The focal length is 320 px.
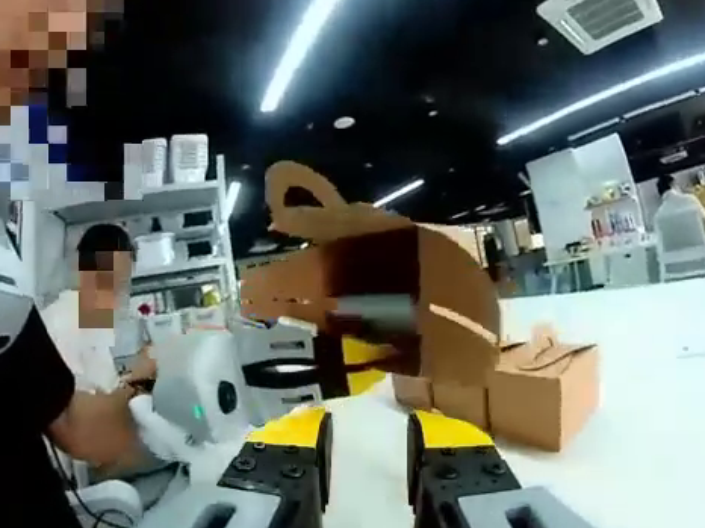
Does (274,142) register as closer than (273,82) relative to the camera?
No

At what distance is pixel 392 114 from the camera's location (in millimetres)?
3241

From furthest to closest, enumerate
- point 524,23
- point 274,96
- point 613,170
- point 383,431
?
point 613,170, point 274,96, point 524,23, point 383,431

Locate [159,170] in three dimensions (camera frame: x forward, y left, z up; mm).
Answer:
(2067, 1501, 720)

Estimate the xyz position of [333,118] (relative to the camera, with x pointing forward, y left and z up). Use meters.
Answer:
(3.195, 0.218, 1.570)

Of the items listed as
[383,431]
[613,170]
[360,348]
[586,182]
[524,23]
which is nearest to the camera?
[360,348]

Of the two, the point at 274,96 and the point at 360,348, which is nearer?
the point at 360,348

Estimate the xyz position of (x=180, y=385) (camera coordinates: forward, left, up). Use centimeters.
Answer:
(15.9, 10.2, -7.1)

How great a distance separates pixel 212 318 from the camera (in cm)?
211.0

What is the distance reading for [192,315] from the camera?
2.054 metres

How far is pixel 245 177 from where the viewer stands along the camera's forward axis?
167.60 inches

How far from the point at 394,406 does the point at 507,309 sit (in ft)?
2.340

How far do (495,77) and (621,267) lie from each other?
7.339 ft

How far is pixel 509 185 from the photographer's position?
5212 mm

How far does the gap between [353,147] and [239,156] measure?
4.761 ft

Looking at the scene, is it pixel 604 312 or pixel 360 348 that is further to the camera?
pixel 604 312

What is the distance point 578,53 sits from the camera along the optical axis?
1926mm

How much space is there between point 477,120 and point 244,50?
9.170ft

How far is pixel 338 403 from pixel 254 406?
32.0 centimetres

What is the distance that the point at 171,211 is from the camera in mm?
2465

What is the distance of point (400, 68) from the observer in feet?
8.024

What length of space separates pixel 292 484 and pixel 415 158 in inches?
187.10

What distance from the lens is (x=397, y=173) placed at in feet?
15.975
